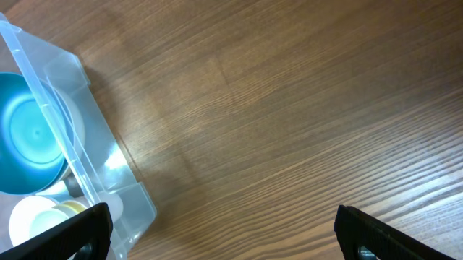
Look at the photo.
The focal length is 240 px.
[request] Please say if the container at 87,152 is on the left or right of the tool.
[reply] Left for the container at 87,152.
[request] if the hand moves 0.1 meters straight ahead, does it still fall short of the container at 87,152
[reply] yes
